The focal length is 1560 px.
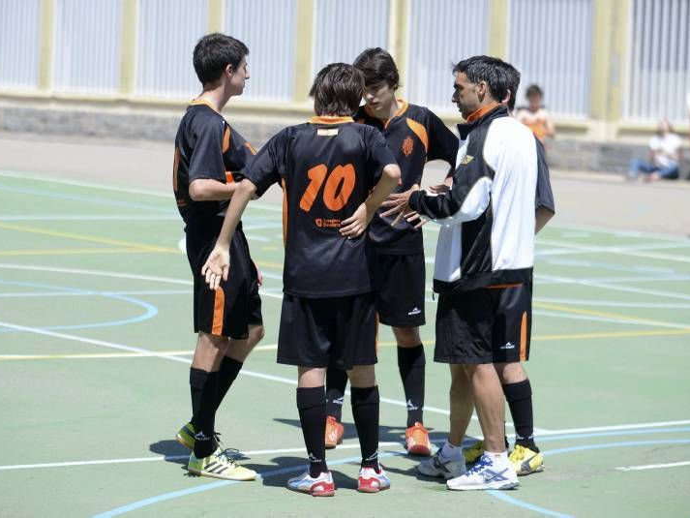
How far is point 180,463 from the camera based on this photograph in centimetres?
771

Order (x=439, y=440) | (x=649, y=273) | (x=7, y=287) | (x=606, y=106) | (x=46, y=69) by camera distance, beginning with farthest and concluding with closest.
(x=46, y=69) → (x=606, y=106) → (x=649, y=273) → (x=7, y=287) → (x=439, y=440)

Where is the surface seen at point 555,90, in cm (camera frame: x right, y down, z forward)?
(428, -342, 3157)

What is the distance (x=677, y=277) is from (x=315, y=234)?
9.73 metres

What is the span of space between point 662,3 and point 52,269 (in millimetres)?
18417

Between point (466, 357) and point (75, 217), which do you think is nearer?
point (466, 357)

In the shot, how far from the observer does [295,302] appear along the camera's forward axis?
7.24m

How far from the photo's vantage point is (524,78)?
105ft

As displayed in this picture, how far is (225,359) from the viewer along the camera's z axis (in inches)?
309

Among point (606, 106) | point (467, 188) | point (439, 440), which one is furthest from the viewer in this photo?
point (606, 106)

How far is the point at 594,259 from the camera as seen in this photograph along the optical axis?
57.2 feet

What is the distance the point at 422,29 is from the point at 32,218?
16.4m

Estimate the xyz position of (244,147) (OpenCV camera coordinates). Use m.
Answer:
(-0.49, -0.54, 7.57)

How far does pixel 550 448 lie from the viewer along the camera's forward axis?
831cm

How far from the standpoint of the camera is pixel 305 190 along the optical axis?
7143 millimetres

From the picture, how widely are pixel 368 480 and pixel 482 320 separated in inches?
36.7

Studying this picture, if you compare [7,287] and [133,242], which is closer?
[7,287]

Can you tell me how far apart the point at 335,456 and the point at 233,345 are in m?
0.82

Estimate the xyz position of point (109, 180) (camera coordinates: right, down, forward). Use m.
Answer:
(-3.86, -1.29, 25.63)

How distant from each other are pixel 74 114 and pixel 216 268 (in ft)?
106

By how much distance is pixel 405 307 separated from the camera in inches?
330

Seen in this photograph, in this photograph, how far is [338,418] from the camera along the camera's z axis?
27.9ft

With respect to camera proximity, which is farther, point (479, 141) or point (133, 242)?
point (133, 242)
